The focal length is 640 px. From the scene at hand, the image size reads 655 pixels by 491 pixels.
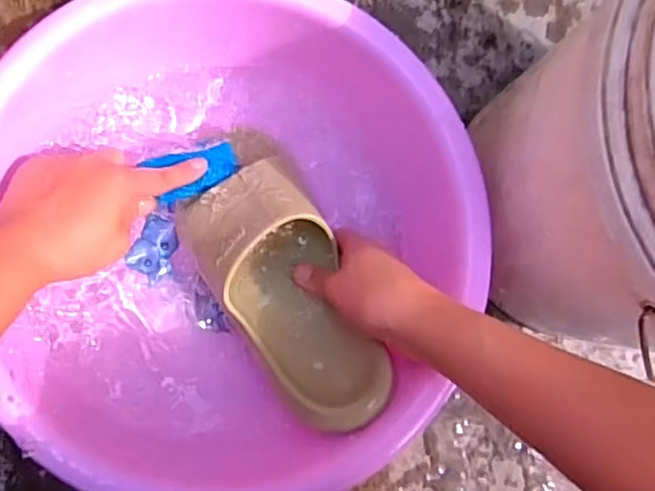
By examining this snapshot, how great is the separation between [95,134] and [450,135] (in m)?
0.259

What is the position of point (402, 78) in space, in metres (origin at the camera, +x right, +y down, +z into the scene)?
(0.049, -0.112, 0.440)

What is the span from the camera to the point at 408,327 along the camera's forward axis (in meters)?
0.372

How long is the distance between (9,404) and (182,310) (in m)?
0.150

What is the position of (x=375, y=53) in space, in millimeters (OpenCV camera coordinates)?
(31, -130, 439)

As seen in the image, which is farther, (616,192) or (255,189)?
(255,189)

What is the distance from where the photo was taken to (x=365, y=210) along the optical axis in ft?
1.652

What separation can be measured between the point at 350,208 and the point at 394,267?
0.116 metres

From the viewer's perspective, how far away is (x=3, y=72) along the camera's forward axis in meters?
0.368

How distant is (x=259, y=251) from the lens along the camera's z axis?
0.461 meters

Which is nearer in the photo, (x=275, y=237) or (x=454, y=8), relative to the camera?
(x=275, y=237)

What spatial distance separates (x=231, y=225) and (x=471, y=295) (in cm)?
16.7

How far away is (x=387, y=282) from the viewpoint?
39.3 cm

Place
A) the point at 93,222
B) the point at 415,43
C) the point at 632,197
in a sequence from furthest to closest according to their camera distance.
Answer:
1. the point at 415,43
2. the point at 93,222
3. the point at 632,197

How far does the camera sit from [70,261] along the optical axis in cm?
35.8

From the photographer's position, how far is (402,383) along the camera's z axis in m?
0.430

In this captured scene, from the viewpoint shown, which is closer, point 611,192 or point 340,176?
point 611,192

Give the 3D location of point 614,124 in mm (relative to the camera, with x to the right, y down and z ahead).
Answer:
(128, -55, 311)

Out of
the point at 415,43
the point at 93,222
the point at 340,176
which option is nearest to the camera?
the point at 93,222

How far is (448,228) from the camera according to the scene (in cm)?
45.1

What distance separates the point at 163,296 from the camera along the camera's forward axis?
472 millimetres

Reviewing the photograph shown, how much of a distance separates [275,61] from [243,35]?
0.032 m

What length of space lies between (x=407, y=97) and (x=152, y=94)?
0.630 feet
